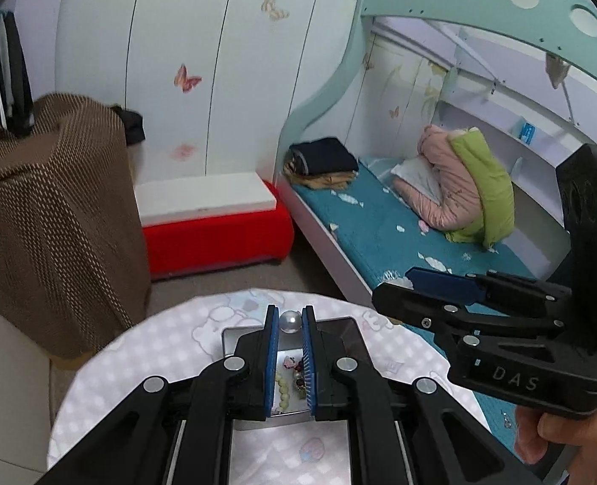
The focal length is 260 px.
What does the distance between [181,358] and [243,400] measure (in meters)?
0.251

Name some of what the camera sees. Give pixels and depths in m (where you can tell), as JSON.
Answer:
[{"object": "grey metal box", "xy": [230, 340]}, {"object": "small silvery pearl bead", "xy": [290, 320], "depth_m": 0.127}]

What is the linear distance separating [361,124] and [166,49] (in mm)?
1132

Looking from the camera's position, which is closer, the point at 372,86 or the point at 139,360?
the point at 139,360

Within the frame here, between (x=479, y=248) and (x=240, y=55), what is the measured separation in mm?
1510

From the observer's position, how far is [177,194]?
105.6cm

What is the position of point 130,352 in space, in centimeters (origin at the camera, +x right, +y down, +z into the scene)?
(-20.2, 13.2, 24.6)

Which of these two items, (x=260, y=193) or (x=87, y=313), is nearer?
(x=87, y=313)

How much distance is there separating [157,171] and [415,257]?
1.233 metres

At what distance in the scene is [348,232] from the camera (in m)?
1.008

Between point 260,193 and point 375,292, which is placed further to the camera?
point 260,193

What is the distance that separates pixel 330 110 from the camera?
1.267 meters

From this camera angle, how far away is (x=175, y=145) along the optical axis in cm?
106.2

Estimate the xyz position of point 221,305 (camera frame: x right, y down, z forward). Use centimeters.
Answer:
(-10.3, 8.5, 33.4)

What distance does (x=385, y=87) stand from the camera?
1.293 meters

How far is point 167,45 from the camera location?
738mm

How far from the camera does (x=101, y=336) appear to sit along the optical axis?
20.27 inches

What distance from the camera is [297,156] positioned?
3.849 feet
